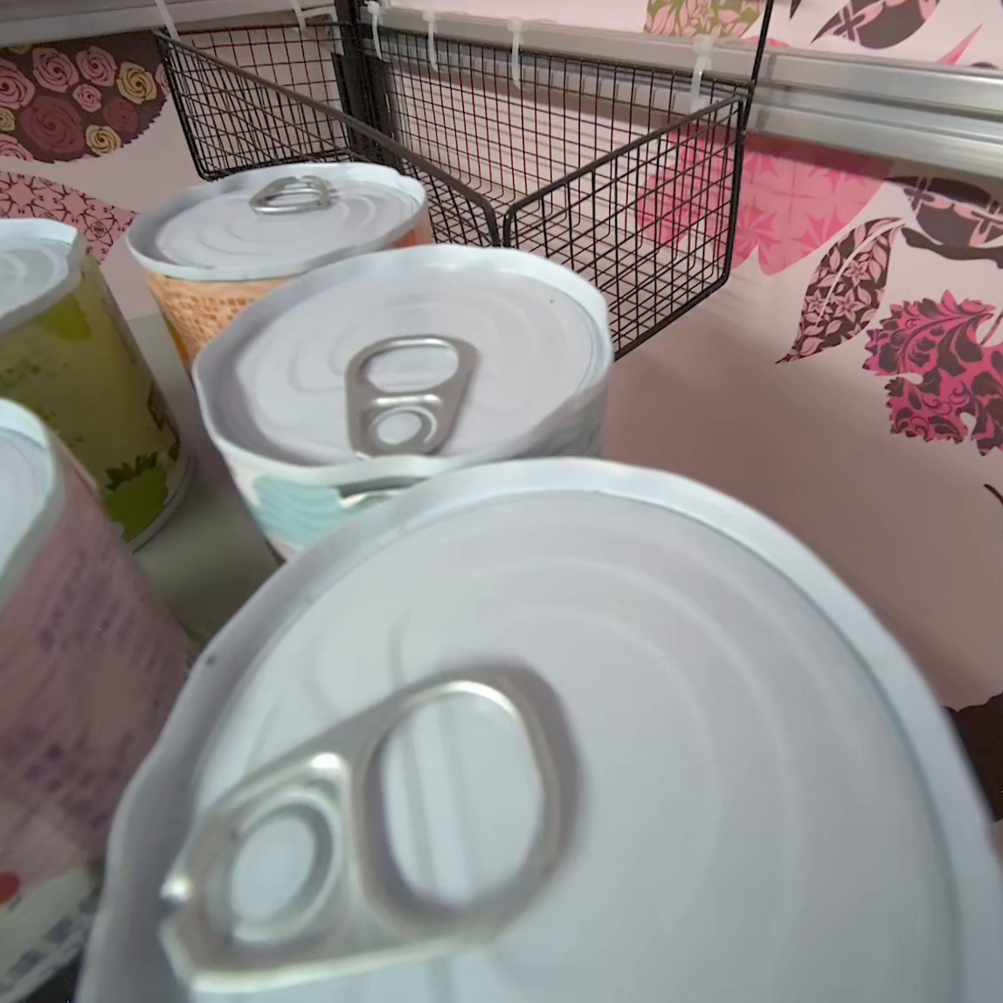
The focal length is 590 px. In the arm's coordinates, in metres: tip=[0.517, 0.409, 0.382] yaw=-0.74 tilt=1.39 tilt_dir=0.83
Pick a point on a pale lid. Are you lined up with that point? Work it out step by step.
Pale lid: pixel (557, 727)
Going straight down, the gripper lands at: (548, 786)
Error right in the image: about 0.001 m
Error up in the image: about -0.016 m (measured in the arm's xy plane; from this camera angle, the point appears above the landing spot)
Image right, in the arm's axes = (cos(yaw), sin(yaw)) = (cos(-0.74), sin(-0.74)) = (0.738, -0.674)
Image up, in the arm's axes = (-sin(yaw), cos(yaw)) = (0.674, 0.738)
Move = error right * image right + error up * image up = 0.001 * (0.738, -0.674) + (-0.016) * (0.674, 0.738) = (-0.010, -0.012) m
Target = tip + move = (0.517, 0.409) + (-0.010, -0.012) = (0.507, 0.397) m
Distance to move = sqrt((-0.010)^2 + (-0.012)^2) = 0.016 m
Lined up (within 0.02 m)? 0.016 < 0.02, so yes
